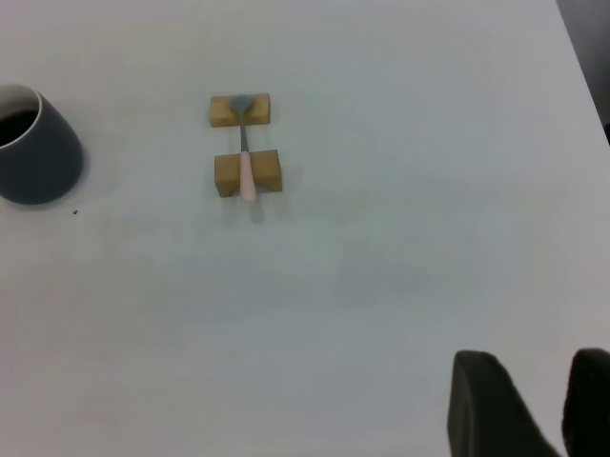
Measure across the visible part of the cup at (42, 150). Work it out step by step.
Physical size: about 10.5 cm
Opposite edges: (42, 95), (42, 203)
Apparent size = 203 - 95 = 108 px
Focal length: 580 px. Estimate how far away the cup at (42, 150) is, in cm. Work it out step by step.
Depth = focal length * physical size / apparent size = 580 * 10.5 / 108 = 56.4 cm
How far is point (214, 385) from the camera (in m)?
0.481
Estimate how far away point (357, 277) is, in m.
0.524
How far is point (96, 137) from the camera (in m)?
0.619
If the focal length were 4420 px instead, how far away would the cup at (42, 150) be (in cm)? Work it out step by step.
Depth = focal length * physical size / apparent size = 4420 * 10.5 / 108 = 429.7 cm
